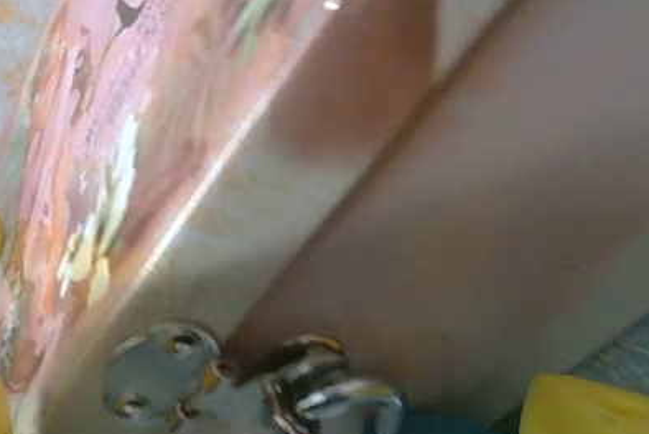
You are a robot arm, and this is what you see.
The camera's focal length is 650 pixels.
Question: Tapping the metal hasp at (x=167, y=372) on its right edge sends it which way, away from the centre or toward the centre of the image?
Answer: away from the centre

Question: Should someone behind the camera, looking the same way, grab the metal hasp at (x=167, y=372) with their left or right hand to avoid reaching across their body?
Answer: left

